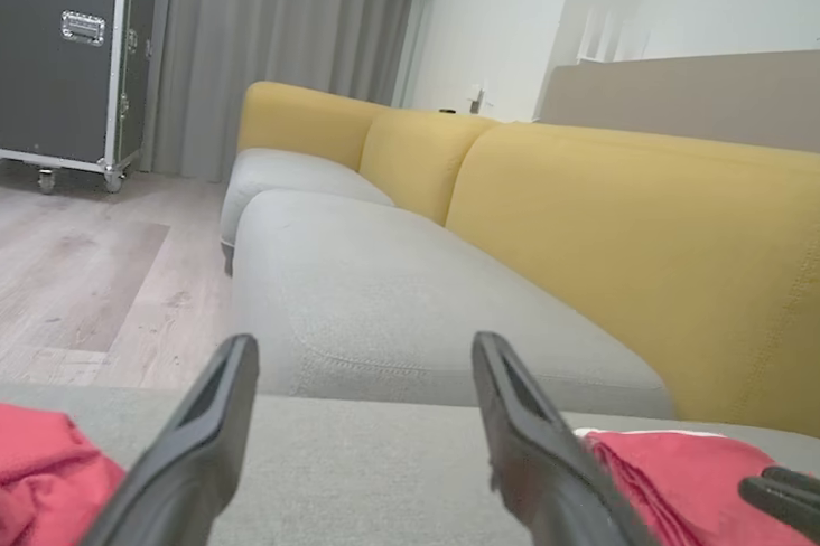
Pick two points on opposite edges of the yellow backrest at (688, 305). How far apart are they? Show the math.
Actual size ≈ 41.3 cm
Edges: (672, 397), (718, 143)
Size in pixels = √((718 - 672)² + (397 - 143)²) = 258 px
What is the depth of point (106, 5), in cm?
211.5
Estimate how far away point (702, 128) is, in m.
1.213
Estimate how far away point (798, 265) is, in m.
0.678
